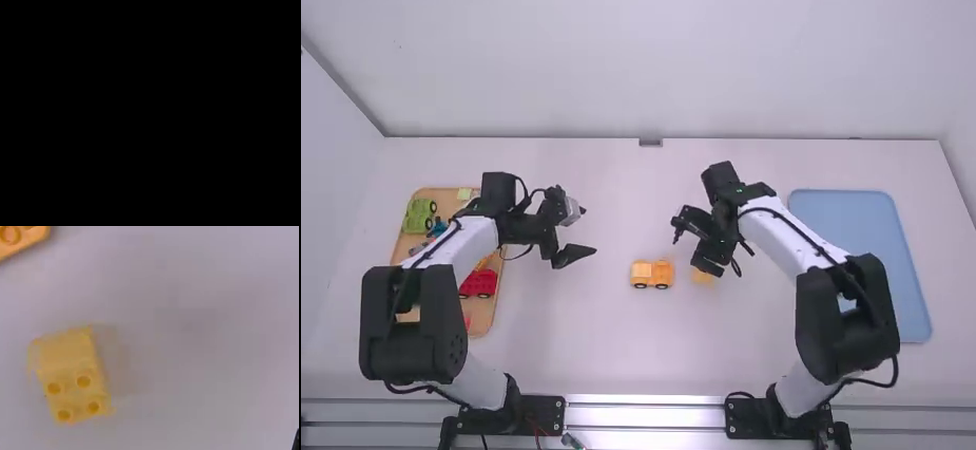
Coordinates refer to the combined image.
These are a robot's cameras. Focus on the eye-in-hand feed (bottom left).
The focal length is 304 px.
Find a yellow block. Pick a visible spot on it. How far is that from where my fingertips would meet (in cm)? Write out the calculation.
Where the fingertips would meet: pixel (145, 447), depth ≈ 9.5 cm
Yellow block: pixel (73, 379), depth ≈ 16.0 cm
Forward = object depth − fingertip depth = 16.0 − 9.5 = 6.5 cm
Right of the fingertips ≈ -3.7 cm
Down from the fingertips ≈ -1.2 cm
Total distance = √(forward² + right² + down²) = √(6.5² + (-3.7)² + (-1.2)²) = 7.6 cm
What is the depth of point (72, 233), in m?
0.159
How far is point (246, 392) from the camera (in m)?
0.193
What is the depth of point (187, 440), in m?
0.199
